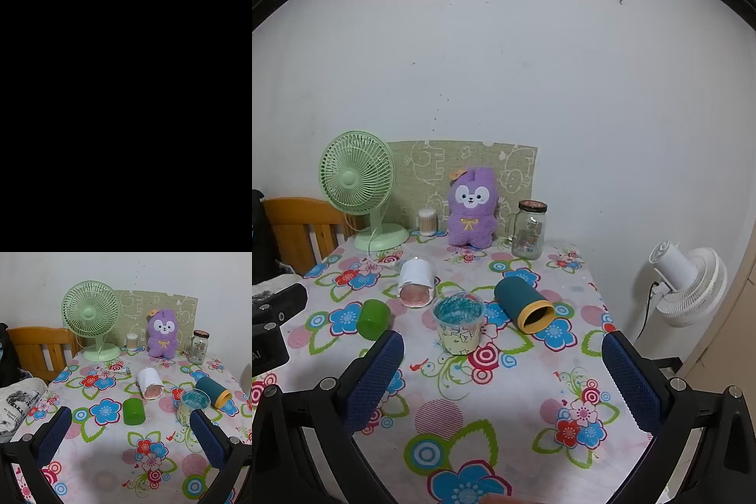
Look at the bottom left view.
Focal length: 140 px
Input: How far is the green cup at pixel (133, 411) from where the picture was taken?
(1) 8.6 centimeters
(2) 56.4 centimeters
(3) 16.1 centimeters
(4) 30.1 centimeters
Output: 4
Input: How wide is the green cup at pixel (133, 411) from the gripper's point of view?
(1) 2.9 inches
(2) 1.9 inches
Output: 2
